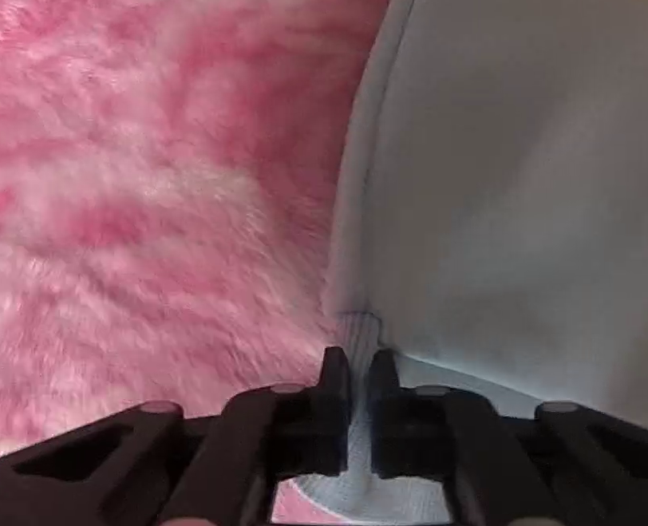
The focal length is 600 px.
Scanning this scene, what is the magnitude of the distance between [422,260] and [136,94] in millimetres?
107

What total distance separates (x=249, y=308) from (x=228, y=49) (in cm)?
8.7

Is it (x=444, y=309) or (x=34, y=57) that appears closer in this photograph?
(x=34, y=57)

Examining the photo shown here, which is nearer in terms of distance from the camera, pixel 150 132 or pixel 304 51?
pixel 150 132

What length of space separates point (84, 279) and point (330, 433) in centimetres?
9.3

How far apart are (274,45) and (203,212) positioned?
2.64 inches

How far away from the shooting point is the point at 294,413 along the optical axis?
0.102 m

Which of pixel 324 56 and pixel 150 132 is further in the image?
pixel 324 56

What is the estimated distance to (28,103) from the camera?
0.523 ft

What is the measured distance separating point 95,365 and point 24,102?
8.1cm

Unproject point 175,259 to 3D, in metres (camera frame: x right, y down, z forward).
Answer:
(-0.043, -0.001, 0.170)

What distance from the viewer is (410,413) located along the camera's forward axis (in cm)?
10.3

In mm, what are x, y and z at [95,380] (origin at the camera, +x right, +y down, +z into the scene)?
(-63, 33, 153)

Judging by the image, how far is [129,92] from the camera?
174 millimetres

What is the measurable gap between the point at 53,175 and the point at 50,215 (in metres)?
0.012

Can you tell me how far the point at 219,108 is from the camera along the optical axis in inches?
7.29

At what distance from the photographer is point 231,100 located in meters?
0.187

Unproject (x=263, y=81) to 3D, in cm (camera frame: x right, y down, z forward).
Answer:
(-2.1, -6.1, 19.3)

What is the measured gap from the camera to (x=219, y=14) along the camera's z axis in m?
0.192

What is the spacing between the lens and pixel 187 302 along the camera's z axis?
16.9 centimetres

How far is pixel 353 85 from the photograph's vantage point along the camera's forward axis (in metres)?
0.205
